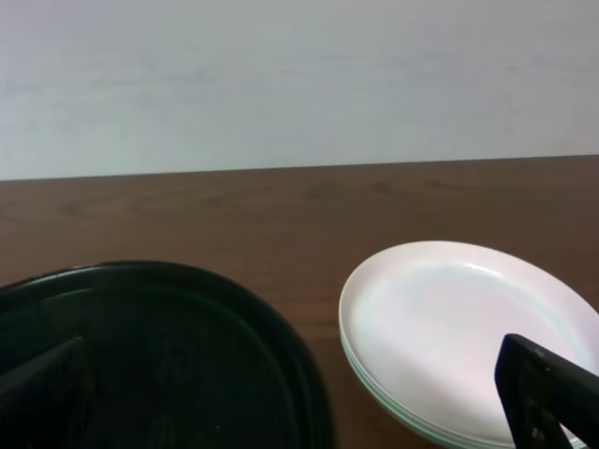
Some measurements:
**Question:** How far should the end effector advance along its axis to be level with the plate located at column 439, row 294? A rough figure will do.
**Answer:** 22 cm

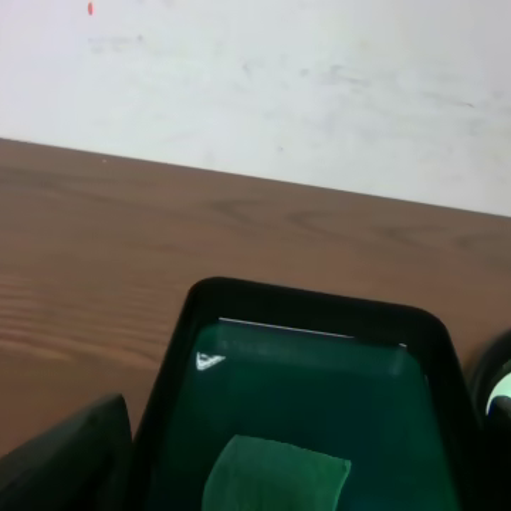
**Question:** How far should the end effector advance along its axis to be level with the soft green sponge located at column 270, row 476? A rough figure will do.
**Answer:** 8 cm

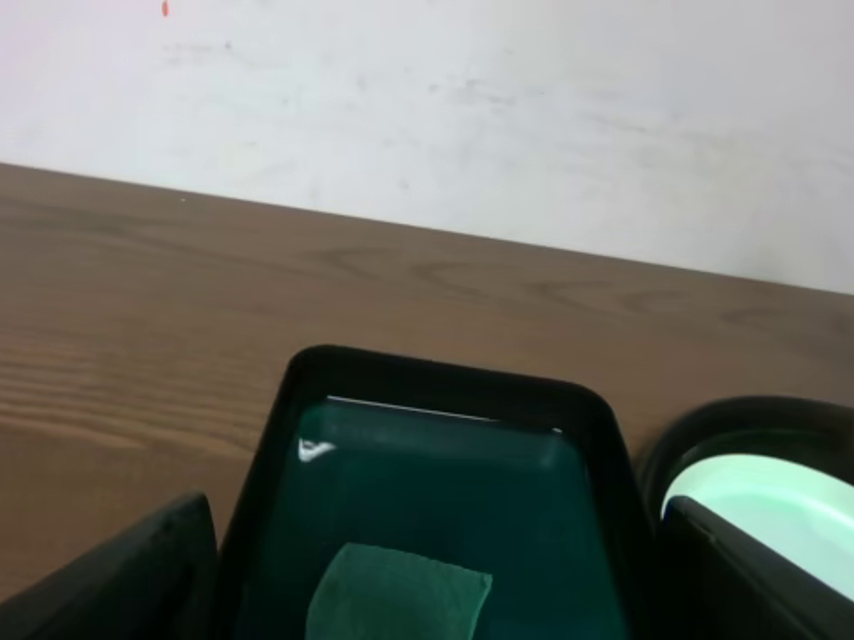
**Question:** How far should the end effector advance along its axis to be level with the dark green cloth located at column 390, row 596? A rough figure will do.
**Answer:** 8 cm

